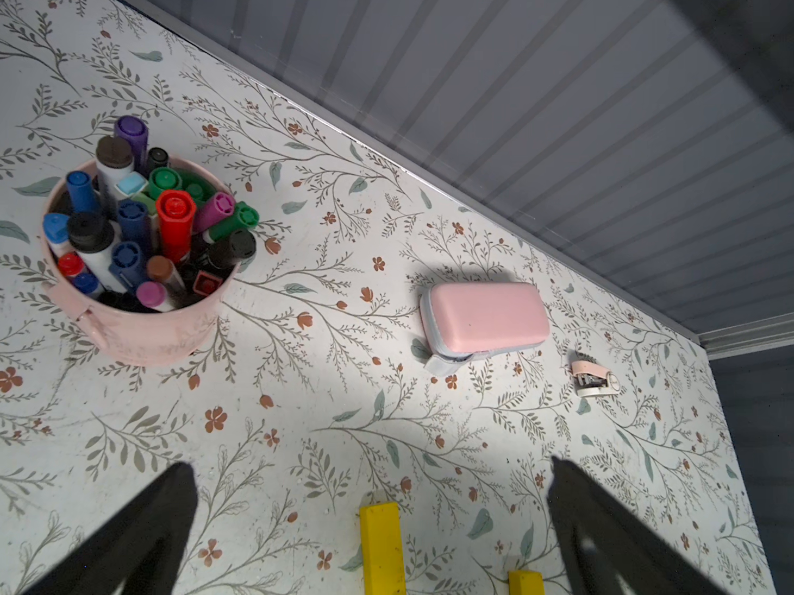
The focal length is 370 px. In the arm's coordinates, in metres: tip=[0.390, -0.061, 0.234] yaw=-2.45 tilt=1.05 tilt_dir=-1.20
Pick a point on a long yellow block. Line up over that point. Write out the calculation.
Long yellow block: at (379, 518)
Where the gripper would land: (227, 481)
Gap right in the image ~ 0.116 m
Gap up in the image ~ -0.023 m
Image right, in the arm's axes = (cos(yaw), sin(yaw)) = (cos(-2.45), sin(-2.45)) = (-0.770, -0.638)
Image up, in the arm's axes = (-sin(yaw), cos(yaw)) = (0.638, -0.770)
Move = gap right * image right + gap up * image up = 0.116 * (-0.770, -0.638) + (-0.023) * (0.638, -0.770) = (-0.104, -0.056) m
Target = tip + move = (0.390, -0.061) + (-0.104, -0.056) = (0.286, -0.117) m
Distance to move = sqrt((-0.104)**2 + (-0.056)**2) = 0.118 m
Lined up to begin with (within 0.02 m)? 0.118 >= 0.02, so no
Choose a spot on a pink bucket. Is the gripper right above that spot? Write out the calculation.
Pink bucket: at (139, 339)
Where the gripper would land: (227, 481)
Gap right in the image ~ -0.071 m
Gap up in the image ~ 0.065 m
Image right, in the arm's axes = (cos(yaw), sin(yaw)) = (cos(-2.45), sin(-2.45)) = (-0.770, -0.638)
Image up, in the arm's axes = (-sin(yaw), cos(yaw)) = (0.638, -0.770)
Move = gap right * image right + gap up * image up = -0.071 * (-0.770, -0.638) + 0.065 * (0.638, -0.770) = (0.096, -0.005) m
Target = tip + move = (0.390, -0.061) + (0.096, -0.005) = (0.486, -0.066) m
Distance to move = sqrt(0.096**2 + (-0.005)**2) = 0.096 m
Lined up (within 0.02 m)? 0.096 >= 0.02, so no
